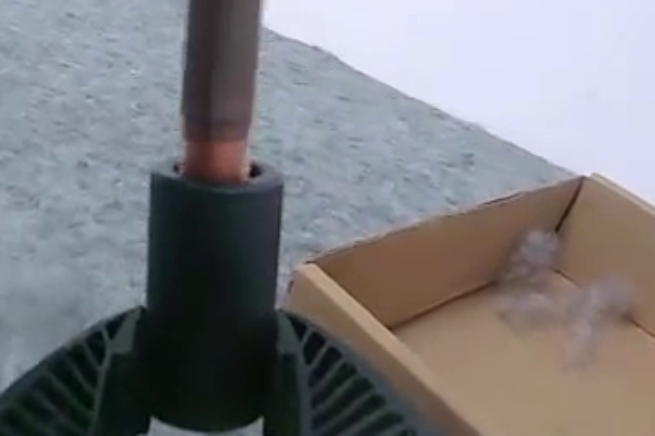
(1) I'm about to grab the black sleeve at pixel 210,271. How wide is it (m)? Digits only.
Solution: 0.019
(2) please estimate depth for the black sleeve at pixel 210,271
(Unit: m) Digits only.
Solution: 0.113
